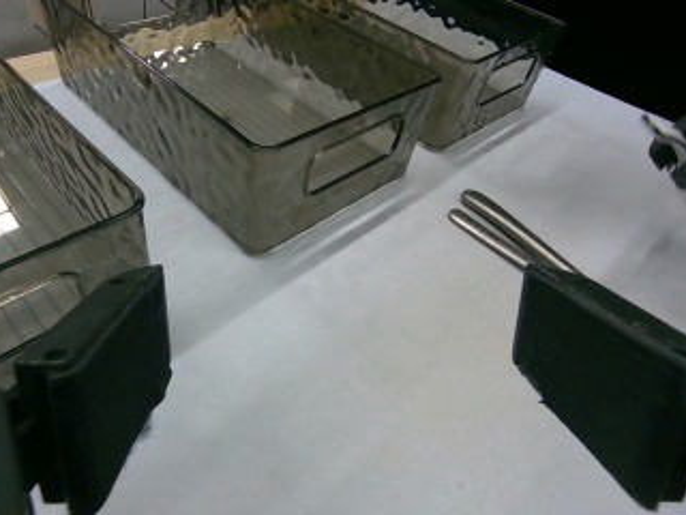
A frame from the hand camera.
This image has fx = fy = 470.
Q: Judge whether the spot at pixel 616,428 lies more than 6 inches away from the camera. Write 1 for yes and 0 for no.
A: 0
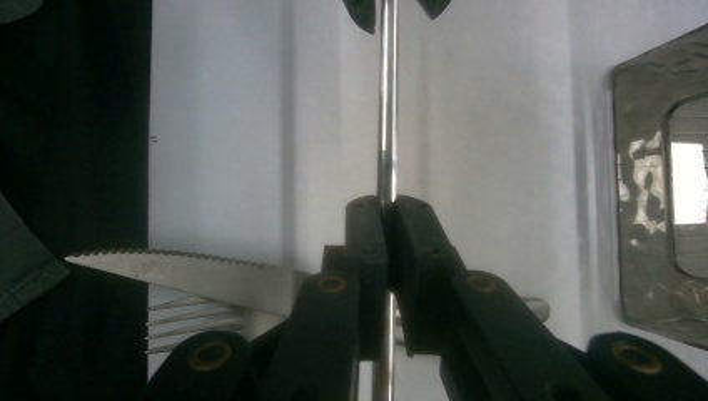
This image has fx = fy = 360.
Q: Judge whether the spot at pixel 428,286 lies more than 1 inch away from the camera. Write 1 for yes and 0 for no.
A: 1
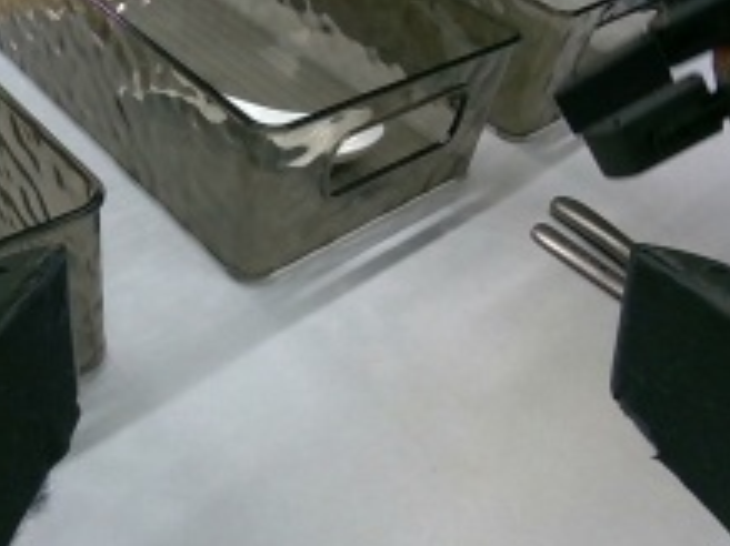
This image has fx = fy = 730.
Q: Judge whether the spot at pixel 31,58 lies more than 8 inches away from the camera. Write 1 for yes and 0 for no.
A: 1
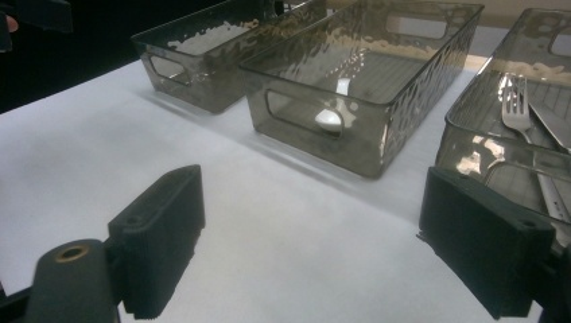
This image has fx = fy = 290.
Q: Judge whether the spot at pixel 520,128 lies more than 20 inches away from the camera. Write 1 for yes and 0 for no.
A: 0
